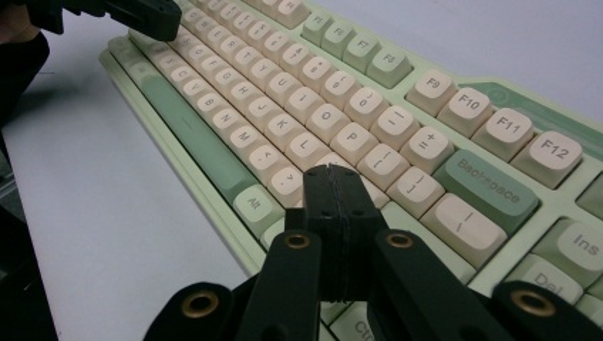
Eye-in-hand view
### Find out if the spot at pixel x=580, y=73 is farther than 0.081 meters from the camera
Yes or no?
Yes

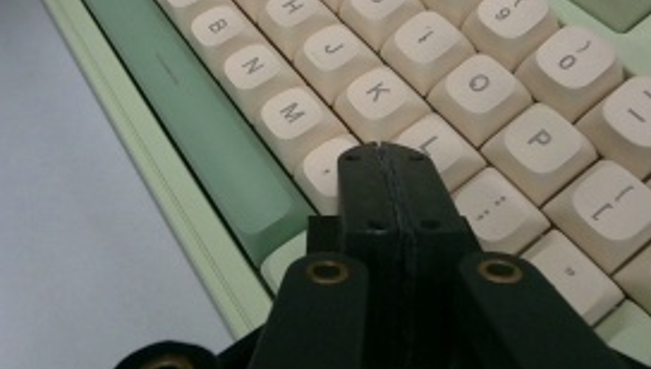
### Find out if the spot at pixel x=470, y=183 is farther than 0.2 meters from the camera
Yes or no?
No

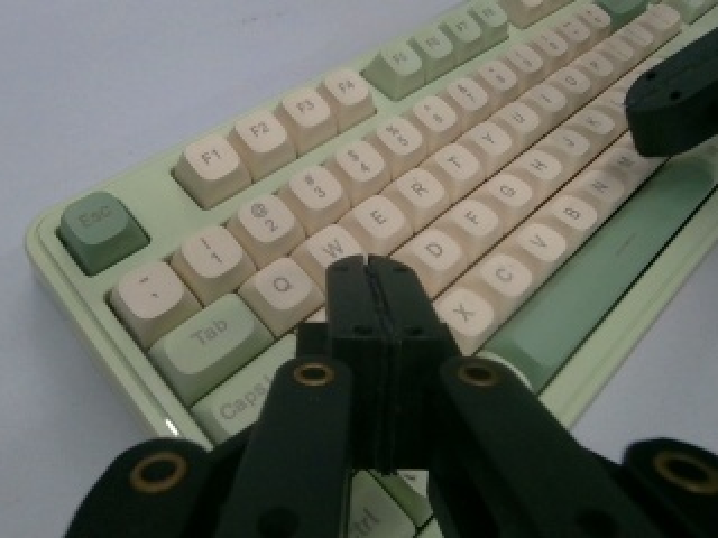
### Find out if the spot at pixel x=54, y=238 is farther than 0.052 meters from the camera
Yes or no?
Yes

